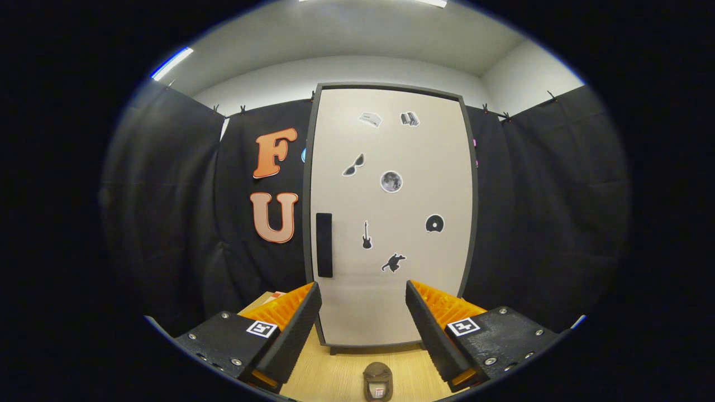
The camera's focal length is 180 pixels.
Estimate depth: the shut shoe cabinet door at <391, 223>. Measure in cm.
It's about 35.0 cm away.
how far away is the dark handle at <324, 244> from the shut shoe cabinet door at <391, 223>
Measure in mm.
About 137 mm.
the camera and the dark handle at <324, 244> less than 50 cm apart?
Yes.
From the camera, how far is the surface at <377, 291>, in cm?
Its depth is about 35.7 cm.
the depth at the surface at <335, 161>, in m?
I'd say 0.345 m.
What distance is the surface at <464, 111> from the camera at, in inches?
Its depth is about 13.8 in.
